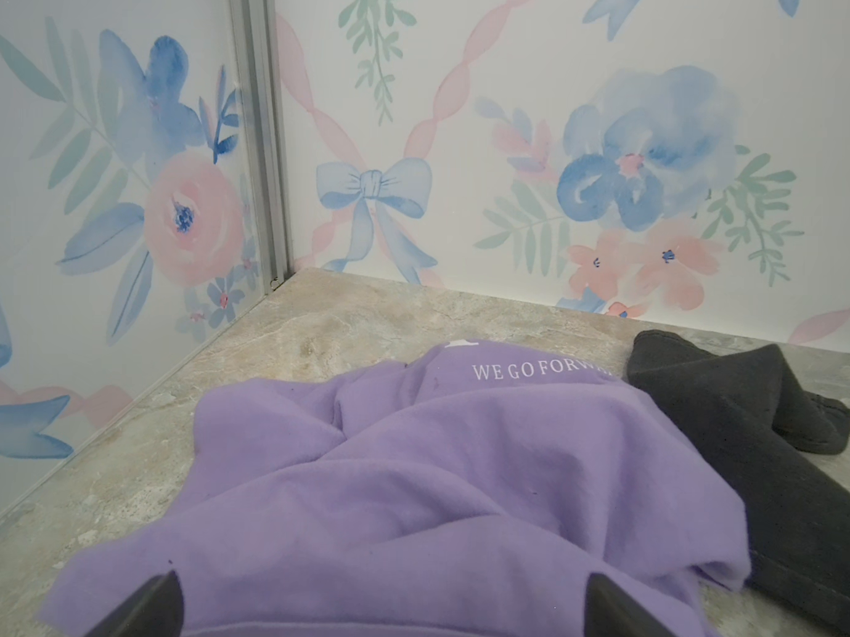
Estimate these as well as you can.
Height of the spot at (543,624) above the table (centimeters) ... 6.8
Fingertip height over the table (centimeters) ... 10.5
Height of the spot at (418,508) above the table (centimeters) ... 6.1
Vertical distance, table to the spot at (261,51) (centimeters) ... 21.0
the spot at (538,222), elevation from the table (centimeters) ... 7.3
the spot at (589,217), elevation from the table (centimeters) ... 8.3
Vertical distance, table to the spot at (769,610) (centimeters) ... 0.0
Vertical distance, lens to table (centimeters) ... 19.9
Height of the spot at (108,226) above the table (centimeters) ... 9.6
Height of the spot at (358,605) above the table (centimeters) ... 6.0
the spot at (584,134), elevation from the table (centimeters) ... 15.5
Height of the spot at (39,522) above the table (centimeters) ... 0.0
